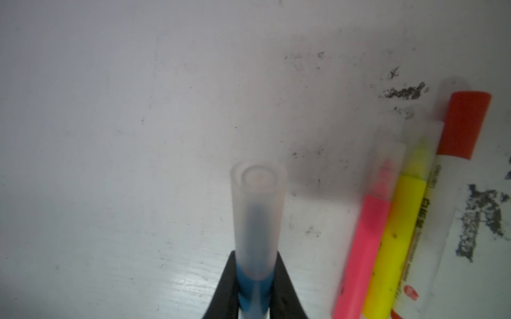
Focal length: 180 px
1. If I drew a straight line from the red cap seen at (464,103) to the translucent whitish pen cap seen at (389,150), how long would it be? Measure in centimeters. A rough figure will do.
4 cm
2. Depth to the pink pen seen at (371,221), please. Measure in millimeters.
118 mm
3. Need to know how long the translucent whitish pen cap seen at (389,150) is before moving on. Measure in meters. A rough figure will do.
0.04 m
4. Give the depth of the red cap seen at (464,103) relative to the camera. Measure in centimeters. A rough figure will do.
11 cm
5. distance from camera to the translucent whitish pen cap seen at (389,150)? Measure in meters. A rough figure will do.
0.12 m
